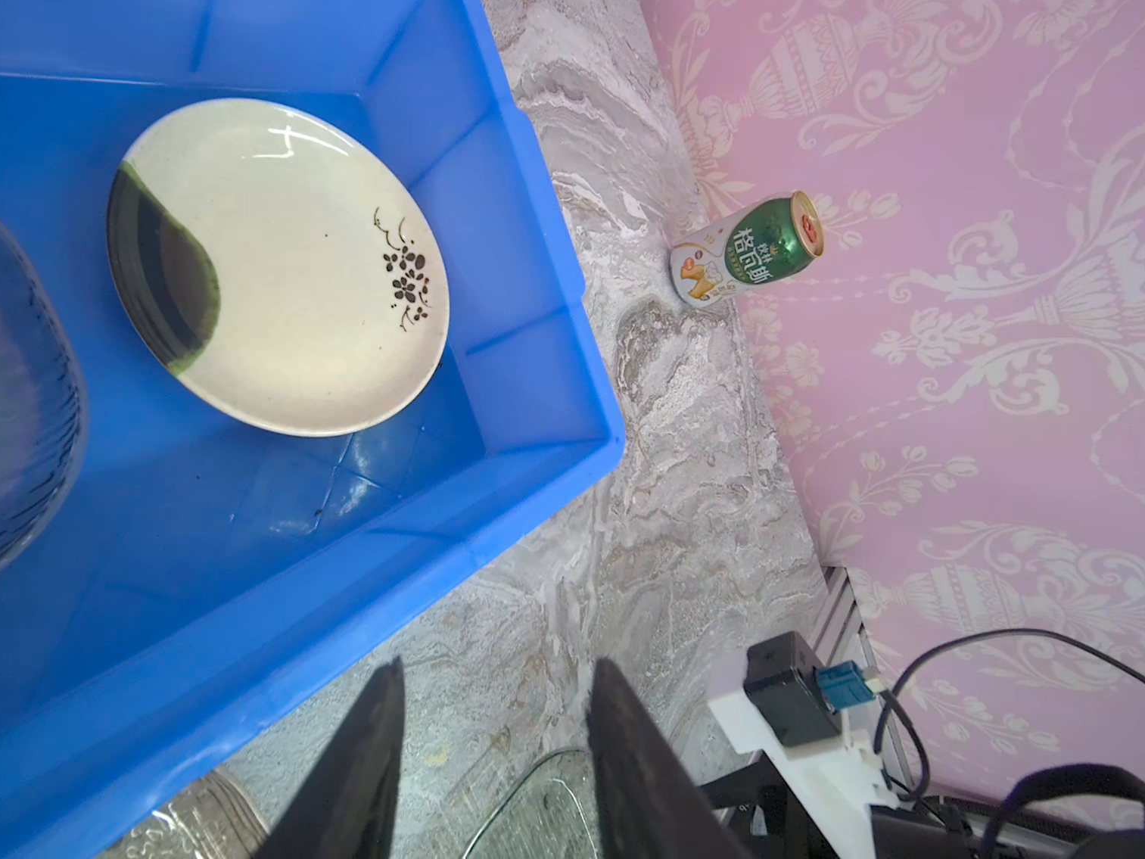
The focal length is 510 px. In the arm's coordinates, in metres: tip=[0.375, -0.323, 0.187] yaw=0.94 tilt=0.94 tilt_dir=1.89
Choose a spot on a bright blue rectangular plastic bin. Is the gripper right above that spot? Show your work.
Bright blue rectangular plastic bin: pixel (508, 390)
Going straight down, the gripper lands at: (336, 634)
Gap right in the image ≈ 0.113 m
Gap up in the image ≈ 0.100 m
Image right, in the arm's axes = (cos(yaw), sin(yaw)) = (cos(0.94), sin(0.94)) = (0.590, 0.808)
Image up, in the arm's axes = (-sin(yaw), cos(yaw)) = (-0.808, 0.590)
Move = gap right × image right + gap up × image up = 0.113 × (0.590, 0.808) + 0.100 × (-0.808, 0.590) = (-0.014, 0.150) m
Goal = tip + move = (0.375, -0.323) + (-0.014, 0.150) = (0.361, -0.173) m
Length of the move = √((-0.014)² + 0.150²) = 0.151 m
Lined up (within 0.02 m)? 0.151 ≥ 0.02, so no
